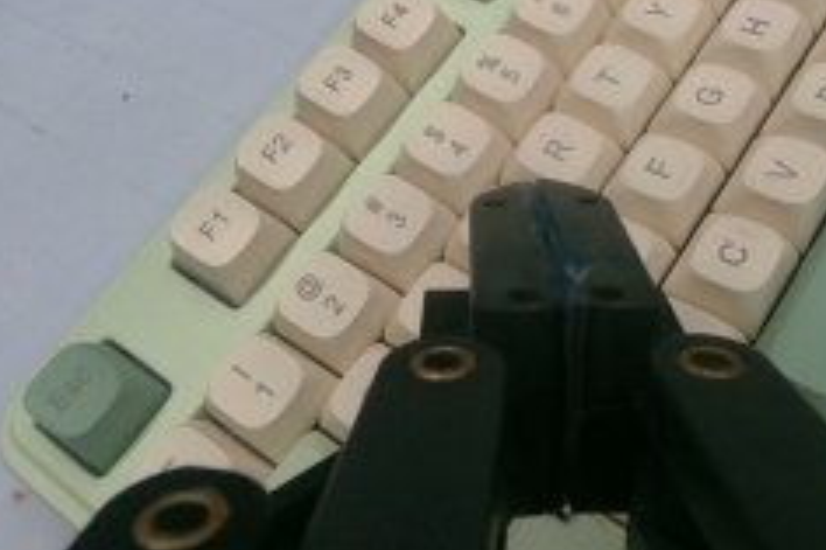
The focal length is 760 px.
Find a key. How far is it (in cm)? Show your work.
Position in the image: (267, 387)
Endpoints: (227, 358), (308, 426)
Apparent size = sqrt((308 - 227)^2 + (426 - 358)^2) = 106 px
Real size: about 1.8 cm
Distance from the camera = focal length * real size / apparent size = 760 * 1.8 / 106 = 12.9 cm
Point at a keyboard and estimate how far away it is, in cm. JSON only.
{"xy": [796, 57], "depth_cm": 14.6}
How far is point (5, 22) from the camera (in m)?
0.249
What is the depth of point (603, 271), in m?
0.090
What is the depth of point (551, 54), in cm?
15.2
